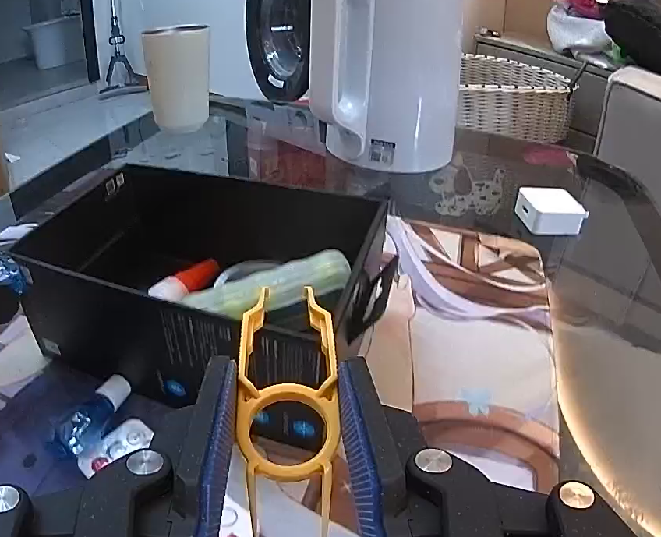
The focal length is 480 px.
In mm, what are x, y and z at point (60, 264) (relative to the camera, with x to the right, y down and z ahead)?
(-155, -1, 245)

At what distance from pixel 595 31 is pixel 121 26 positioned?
227.7 centimetres

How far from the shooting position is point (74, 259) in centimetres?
25.7

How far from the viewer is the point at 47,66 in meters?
2.893

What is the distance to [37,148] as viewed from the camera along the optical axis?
1.671 m

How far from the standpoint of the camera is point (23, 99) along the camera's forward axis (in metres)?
2.136

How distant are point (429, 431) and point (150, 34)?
0.500 metres

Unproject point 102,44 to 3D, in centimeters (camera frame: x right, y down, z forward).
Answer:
(-121.7, -121.8, 217.8)

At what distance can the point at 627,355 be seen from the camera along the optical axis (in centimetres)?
27.4

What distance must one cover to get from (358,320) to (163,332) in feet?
0.286

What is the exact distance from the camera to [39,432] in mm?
200

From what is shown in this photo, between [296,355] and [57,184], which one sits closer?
[296,355]

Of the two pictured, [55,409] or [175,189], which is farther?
[175,189]

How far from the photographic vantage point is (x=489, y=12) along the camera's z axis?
1340 millimetres

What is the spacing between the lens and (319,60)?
394mm

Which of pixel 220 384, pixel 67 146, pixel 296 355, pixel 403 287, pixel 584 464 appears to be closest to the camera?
pixel 220 384

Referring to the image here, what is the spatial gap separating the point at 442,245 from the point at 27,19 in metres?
4.657

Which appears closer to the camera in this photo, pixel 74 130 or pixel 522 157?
pixel 522 157

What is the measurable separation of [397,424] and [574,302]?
0.902 ft

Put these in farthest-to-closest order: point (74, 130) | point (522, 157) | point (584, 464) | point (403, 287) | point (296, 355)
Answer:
point (74, 130)
point (522, 157)
point (403, 287)
point (584, 464)
point (296, 355)

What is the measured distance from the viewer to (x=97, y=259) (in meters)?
0.276

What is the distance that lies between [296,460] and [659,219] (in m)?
0.475

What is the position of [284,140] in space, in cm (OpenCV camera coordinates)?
(-5.2, -14.8, 54.0)
